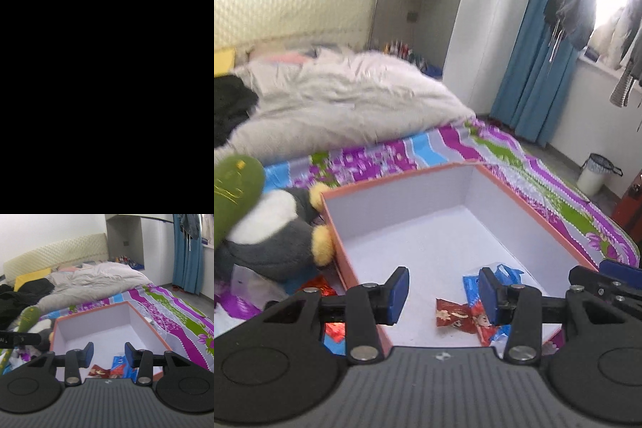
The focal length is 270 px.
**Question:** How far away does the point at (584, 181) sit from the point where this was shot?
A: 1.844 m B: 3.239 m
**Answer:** A

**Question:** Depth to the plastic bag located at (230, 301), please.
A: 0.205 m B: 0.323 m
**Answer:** B

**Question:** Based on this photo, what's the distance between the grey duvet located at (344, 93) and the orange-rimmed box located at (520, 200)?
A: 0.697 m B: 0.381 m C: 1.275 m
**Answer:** A

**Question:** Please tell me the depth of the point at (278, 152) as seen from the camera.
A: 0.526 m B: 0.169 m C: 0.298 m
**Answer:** A

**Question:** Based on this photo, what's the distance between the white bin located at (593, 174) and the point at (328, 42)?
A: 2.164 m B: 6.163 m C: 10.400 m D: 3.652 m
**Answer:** A

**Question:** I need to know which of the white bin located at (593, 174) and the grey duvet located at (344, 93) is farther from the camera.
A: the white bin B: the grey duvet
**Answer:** A

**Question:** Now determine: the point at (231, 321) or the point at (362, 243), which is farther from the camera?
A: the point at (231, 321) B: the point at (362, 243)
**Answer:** B

